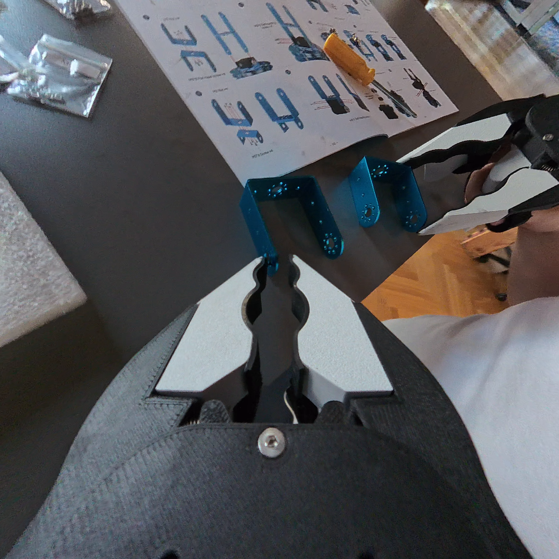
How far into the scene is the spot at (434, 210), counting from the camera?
26.3 cm
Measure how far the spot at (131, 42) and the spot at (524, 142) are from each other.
34.1 cm
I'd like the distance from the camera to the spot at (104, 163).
15.1 cm
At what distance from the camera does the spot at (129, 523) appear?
4.0 cm
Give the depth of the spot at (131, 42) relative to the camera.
18.9 cm
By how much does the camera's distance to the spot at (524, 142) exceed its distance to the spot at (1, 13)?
4.7 cm
